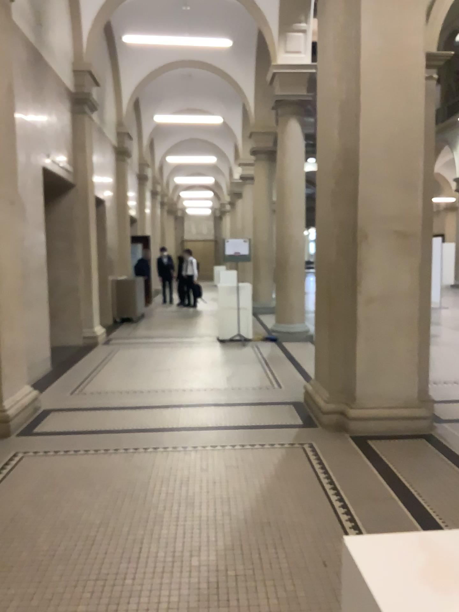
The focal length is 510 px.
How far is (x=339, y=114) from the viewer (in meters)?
4.40

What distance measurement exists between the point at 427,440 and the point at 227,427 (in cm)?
167

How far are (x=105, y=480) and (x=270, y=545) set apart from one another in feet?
4.30

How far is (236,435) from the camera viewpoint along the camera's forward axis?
14.2 feet

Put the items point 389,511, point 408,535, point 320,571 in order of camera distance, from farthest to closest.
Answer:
point 389,511 → point 320,571 → point 408,535

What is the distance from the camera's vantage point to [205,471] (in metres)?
3.63

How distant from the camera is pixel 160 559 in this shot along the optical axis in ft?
8.49

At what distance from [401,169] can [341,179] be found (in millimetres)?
496

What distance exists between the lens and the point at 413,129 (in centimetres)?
430

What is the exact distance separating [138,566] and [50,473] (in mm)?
1354

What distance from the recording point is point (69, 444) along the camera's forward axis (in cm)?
413

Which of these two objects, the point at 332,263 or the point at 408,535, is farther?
the point at 332,263

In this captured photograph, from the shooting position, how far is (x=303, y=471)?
363cm

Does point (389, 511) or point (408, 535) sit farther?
point (389, 511)

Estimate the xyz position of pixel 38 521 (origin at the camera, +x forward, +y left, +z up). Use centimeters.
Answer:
(298, 110, -129)

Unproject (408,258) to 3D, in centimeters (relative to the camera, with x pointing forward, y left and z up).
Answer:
(437, -154, 35)

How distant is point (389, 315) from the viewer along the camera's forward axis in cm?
436

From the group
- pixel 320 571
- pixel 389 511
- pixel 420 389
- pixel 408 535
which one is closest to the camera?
pixel 408 535

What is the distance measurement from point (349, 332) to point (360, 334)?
148 mm

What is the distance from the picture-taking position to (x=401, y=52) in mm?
4191

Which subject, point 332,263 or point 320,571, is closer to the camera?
point 320,571

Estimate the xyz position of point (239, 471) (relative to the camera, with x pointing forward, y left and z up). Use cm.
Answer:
(363, -7, -122)

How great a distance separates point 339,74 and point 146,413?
349 cm
